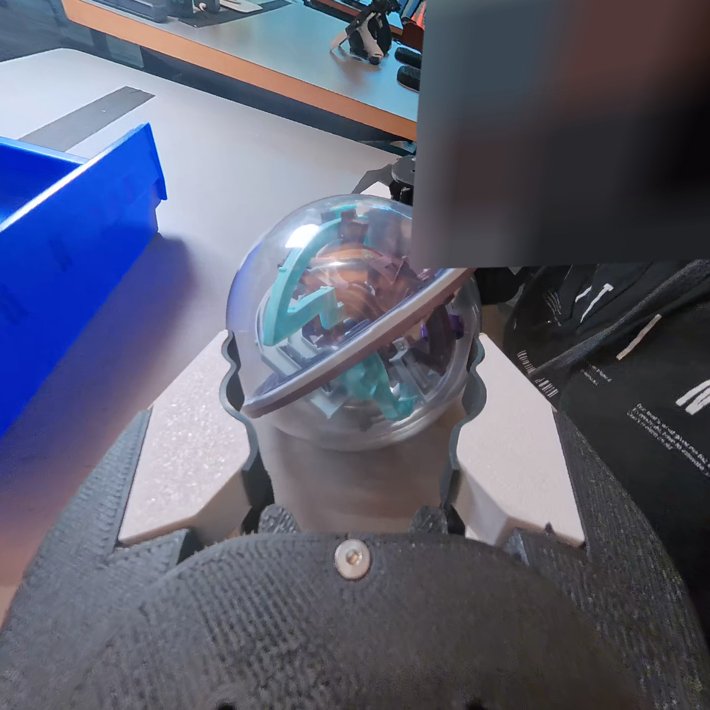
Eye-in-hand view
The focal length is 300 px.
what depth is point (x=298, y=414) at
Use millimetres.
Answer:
It's 144 millimetres away.
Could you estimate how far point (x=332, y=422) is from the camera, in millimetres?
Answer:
About 142 millimetres.
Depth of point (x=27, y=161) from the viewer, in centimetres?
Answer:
It's about 26.9 centimetres away.
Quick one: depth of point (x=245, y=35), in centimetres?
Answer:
I'd say 66.7 centimetres.
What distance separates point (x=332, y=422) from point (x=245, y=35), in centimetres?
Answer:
Straight line: 94.3 centimetres.
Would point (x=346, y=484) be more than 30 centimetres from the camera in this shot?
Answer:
no
